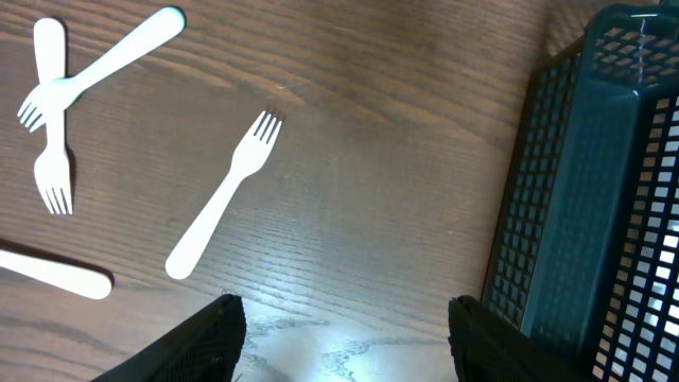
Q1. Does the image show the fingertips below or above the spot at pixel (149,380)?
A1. Above.

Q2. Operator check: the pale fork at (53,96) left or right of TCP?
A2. left

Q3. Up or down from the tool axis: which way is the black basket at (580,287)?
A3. down

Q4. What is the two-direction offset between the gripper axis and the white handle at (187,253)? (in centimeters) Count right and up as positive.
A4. -13.2, -10.4

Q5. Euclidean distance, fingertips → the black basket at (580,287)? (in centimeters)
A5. 30.8

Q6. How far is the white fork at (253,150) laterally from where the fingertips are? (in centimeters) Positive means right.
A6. -7.5

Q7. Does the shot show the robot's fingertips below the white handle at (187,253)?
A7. Yes.

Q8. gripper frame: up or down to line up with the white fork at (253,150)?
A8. down

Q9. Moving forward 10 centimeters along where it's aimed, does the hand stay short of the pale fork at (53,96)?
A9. Yes.

